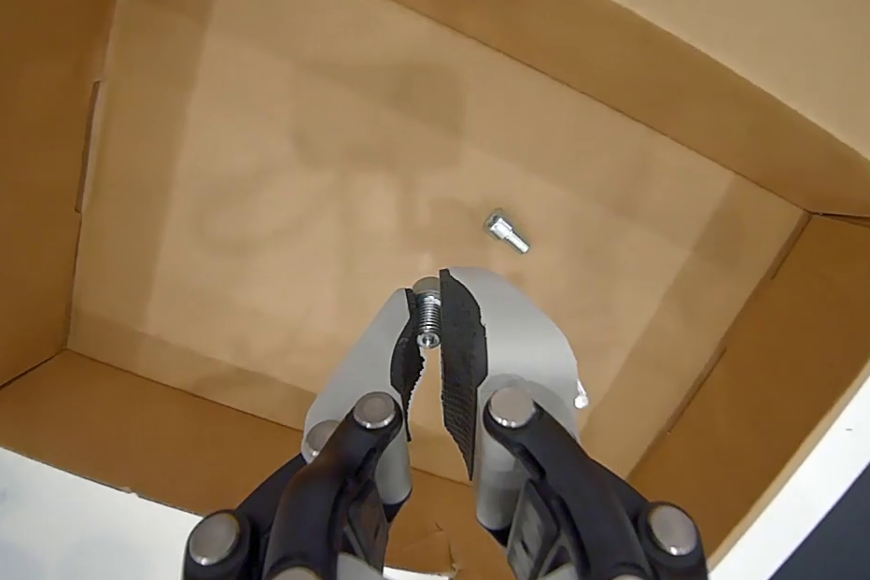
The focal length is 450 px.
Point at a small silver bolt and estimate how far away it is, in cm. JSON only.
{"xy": [500, 225], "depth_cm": 19.1}
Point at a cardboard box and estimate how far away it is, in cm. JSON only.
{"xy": [239, 81], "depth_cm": 18.0}
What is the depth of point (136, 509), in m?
0.257
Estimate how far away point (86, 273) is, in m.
0.206
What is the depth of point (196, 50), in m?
0.175
